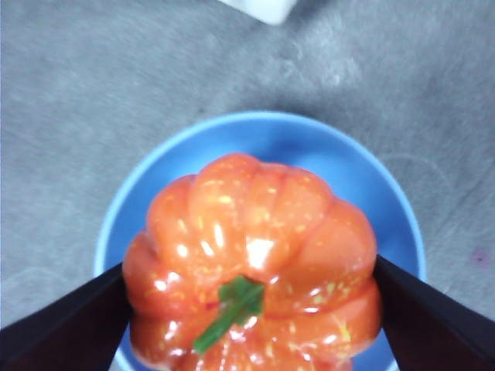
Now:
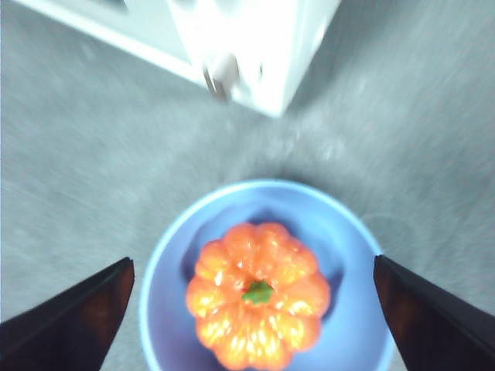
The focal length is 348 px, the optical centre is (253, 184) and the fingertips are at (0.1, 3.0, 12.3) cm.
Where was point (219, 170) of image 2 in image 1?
[198, 98]
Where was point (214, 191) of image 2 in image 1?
[193, 125]
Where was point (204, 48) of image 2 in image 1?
out of view
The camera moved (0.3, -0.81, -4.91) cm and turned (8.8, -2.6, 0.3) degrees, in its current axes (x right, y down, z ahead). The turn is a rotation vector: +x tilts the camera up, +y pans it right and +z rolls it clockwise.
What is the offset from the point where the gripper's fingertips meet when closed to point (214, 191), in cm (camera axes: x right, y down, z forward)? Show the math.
In image 1: (193, 125)
Lens distortion: small
Without the rotation = (193, 125) rotated by (-8.8, 2.6, -0.3) degrees = (210, 179)
Shift in y = 179 - 191 = -12 px
Pixels from centre = 179 - 184 = -5 px
Depth = (focal length × move down - pixels from centre × move ahead) / shift = (348 × (-0.81) - (-5) × (-4.91)) / (-12) = (-281.88 - 24.55) / (-12) = -306.43 / (-12) = 25.5 cm
Right of the camera = (x - centre x) × depth / focal length = (214 - 253) × 25.5 / 348 = -2.9 cm
Down from the camera = (y - centre y) × depth / focal length = (191 - 184) × 25.5 / 348 = 0.5 cm
Offset = (right, down, depth) - fingertips = (-2.9, 0.5, 25.5) - (0.1, 3.0, 12.3) = (-3.0, -2.5, 13.2) cm
Between the fingers? no
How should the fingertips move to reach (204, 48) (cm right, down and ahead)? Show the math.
In image 1: out of view, so can't triangulate
Estimated depth ≈ 18.1 cm
Right of the camera = (x - centre x) × depth / focal length = (204 - 253) × 18.1 / 348 = -2.5 cm
Down from the camera = (y - centre y) × depth / focal length = (48 - 184) × 18.1 / 348 = -7.1 cm
Offset = (right, down, depth) - fingertips = (-2.5, -7.1, 18.1) - (0.1, 3.0, 12.3) = (-2.6, -10.1, 5.8) cm
Between the fingers? no
